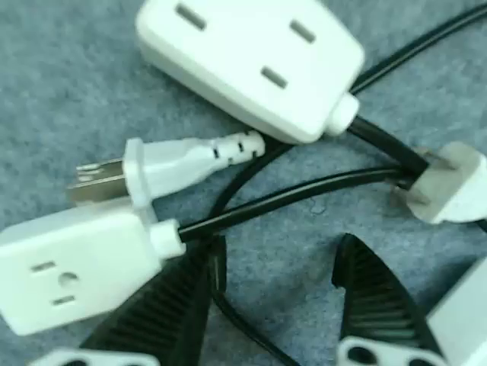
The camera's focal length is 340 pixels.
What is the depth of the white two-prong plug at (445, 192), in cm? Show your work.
Physical size ≈ 2.7 cm
Edges: (445, 146), (445, 220)
Size in pixels = 220 − 146 = 74 px
Distance from the camera = focal length × physical size / size in pixels = 340 × 2.7 / 74 = 12.4 cm
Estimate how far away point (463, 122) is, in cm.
13.7
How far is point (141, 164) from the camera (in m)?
0.104
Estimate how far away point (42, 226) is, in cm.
11.5
